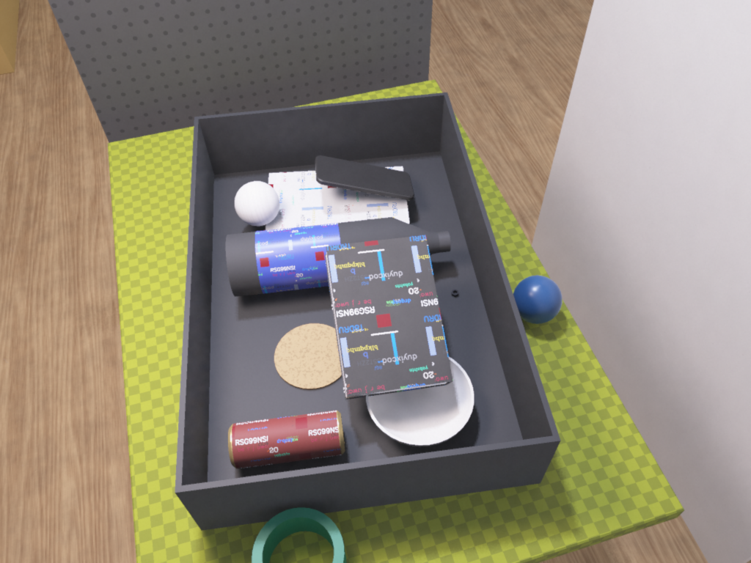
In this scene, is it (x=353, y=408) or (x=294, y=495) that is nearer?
(x=294, y=495)

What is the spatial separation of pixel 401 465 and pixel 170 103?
85.2 centimetres

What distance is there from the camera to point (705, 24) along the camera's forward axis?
3.275 feet

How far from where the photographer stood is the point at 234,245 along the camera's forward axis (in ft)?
2.973

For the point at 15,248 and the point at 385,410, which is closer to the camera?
the point at 385,410

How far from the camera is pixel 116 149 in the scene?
3.859ft

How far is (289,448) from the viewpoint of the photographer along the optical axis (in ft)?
2.550

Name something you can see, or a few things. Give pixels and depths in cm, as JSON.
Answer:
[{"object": "ball", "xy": [257, 203], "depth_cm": 97.1}, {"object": "phone", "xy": [363, 177], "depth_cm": 102.3}]

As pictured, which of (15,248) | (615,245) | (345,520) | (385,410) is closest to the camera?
(345,520)

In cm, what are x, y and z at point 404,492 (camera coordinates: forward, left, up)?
(76.0, -3.3, -24.1)

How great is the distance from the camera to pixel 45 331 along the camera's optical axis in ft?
5.609

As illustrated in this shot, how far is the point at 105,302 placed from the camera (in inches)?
69.43

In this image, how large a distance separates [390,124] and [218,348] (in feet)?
1.507

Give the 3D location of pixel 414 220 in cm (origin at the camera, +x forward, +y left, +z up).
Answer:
(105.6, -6.1, 9.7)

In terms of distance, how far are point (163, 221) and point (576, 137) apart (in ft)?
2.919

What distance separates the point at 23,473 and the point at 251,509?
39.22 inches

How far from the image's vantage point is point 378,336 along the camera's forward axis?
81.1 cm

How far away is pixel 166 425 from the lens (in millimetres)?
849
